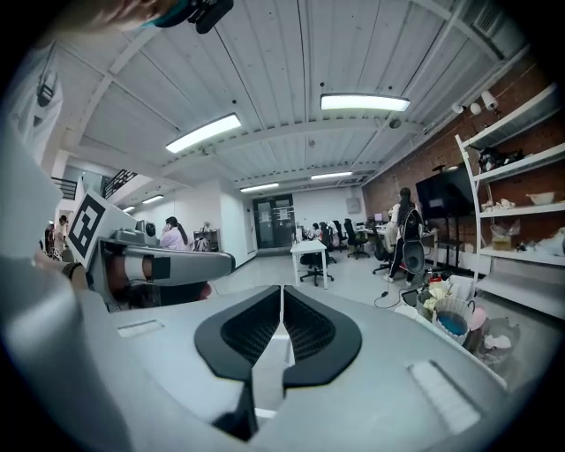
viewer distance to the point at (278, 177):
400.5 cm.
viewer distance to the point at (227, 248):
358.3 cm.
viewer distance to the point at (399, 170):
267.4 cm.
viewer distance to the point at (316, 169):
380.5 cm.
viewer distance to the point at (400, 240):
165.2 cm.
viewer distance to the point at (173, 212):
376.3 cm.
